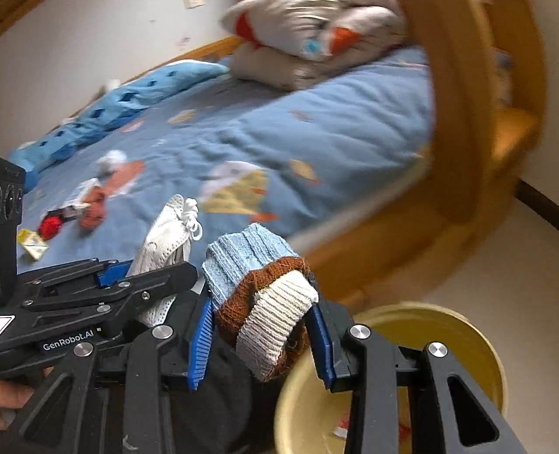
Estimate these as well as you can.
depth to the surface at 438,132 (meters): 0.313
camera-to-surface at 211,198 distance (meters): 0.373
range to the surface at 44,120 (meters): 0.996
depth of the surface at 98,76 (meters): 1.040
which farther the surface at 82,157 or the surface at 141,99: surface at 141,99
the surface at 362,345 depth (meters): 0.073
